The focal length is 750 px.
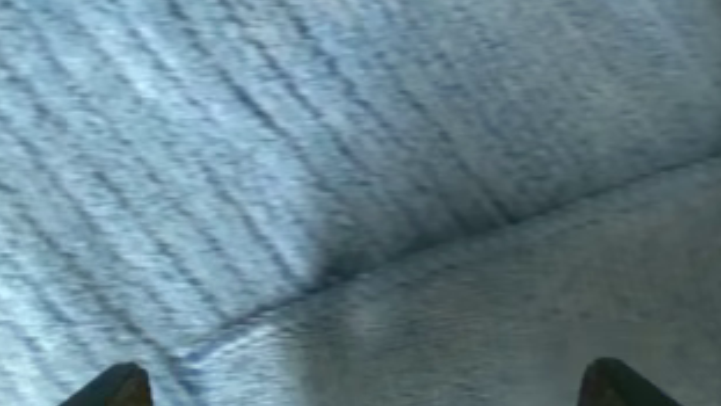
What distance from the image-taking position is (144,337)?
140 millimetres

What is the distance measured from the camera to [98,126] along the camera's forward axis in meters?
0.134

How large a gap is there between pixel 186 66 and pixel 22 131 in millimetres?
32

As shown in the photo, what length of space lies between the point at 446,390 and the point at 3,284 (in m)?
0.083

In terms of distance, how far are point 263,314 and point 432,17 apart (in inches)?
2.45

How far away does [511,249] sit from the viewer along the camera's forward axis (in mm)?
140

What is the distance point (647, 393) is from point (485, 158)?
0.202ft

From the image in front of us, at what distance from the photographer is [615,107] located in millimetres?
137

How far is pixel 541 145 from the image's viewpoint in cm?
13.8

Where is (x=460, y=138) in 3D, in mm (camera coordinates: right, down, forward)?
(18, -12, 137)

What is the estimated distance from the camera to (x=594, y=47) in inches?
5.33

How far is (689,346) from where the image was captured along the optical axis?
0.473ft

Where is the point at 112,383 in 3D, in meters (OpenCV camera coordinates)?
(-0.029, 0.021, 0.089)

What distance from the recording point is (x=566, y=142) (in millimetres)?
138

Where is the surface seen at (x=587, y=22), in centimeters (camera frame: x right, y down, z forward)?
(4.1, -3.3, 13.5)

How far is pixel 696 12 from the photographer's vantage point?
13.5 cm

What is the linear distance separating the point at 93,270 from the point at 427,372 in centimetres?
6.4

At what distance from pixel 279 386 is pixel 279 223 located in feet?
0.099
